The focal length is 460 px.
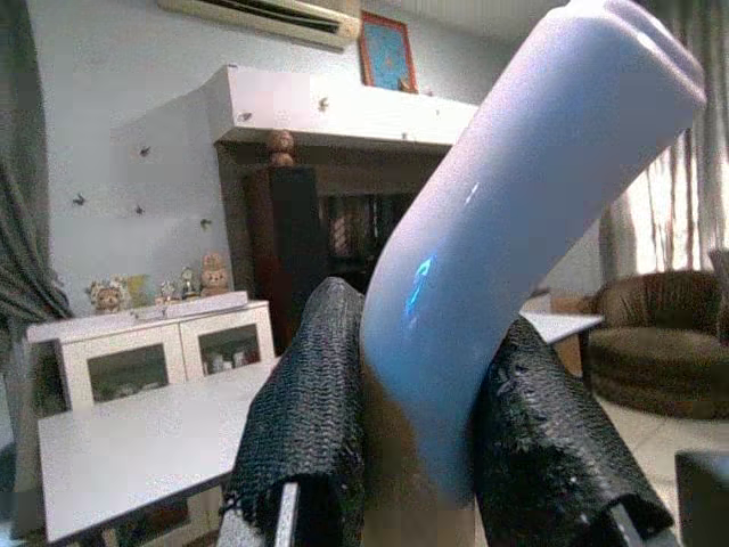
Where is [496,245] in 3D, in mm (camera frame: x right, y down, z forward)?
(18, -3, 64)

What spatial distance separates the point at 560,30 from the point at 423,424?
0.195 feet

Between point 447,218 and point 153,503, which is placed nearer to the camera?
point 447,218

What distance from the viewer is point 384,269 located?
74 mm

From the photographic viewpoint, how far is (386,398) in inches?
2.75

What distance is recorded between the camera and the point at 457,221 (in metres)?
0.066

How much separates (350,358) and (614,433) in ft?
0.123

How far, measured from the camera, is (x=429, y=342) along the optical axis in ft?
0.216

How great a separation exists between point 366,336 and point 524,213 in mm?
30

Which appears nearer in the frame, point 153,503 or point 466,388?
point 466,388

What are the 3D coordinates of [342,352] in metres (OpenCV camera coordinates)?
(-0.003, 0.013, 0.072)

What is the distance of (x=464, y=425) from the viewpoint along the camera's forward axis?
69mm

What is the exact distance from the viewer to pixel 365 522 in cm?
7.7

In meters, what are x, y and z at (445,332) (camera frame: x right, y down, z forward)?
(0.011, 0.009, 0.065)

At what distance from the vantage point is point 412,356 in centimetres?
6.7

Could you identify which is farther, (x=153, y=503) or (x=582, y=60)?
(x=153, y=503)

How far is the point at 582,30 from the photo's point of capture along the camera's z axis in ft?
0.204

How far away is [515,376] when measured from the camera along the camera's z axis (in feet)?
0.213

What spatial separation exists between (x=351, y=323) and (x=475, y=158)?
34 millimetres

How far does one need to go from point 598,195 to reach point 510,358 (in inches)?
1.06
